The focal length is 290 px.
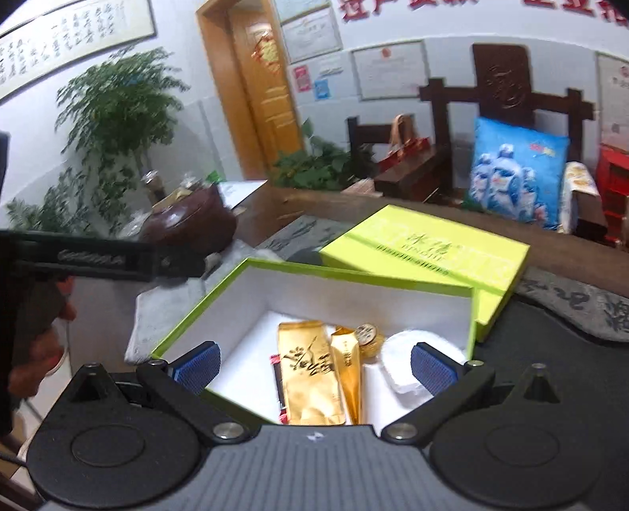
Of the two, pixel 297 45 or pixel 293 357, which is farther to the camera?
pixel 297 45

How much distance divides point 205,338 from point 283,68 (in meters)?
1.972

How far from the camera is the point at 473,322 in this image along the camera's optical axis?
0.216 meters

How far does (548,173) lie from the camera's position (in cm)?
78.4

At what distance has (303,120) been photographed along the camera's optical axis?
1867 mm

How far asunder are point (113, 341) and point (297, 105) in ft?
6.016

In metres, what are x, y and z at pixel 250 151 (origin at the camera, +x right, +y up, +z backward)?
(-0.604, 0.996, -2.657)

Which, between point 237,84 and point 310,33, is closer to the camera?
point 310,33

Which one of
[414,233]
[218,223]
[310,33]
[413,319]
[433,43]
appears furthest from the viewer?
[310,33]

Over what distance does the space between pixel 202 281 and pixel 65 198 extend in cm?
183.1

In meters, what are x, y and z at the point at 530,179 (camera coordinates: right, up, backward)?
(0.773, 0.287, -0.828)

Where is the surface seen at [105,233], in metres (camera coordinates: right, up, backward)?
(-1.476, 0.179, -1.711)

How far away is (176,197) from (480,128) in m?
1.102

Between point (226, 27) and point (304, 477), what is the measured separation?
3029 mm

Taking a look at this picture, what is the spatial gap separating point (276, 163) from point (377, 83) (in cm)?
78.9

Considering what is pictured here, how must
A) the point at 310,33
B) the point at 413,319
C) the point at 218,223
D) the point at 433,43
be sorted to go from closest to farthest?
the point at 413,319, the point at 218,223, the point at 433,43, the point at 310,33

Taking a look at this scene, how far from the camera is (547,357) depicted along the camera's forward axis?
0.825 ft

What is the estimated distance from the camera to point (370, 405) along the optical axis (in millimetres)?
269

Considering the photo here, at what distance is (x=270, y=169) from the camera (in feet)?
9.287

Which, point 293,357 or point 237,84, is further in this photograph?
point 237,84

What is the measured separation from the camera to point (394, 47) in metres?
1.212

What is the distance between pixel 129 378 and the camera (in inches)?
3.03

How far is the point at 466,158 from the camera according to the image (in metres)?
1.218
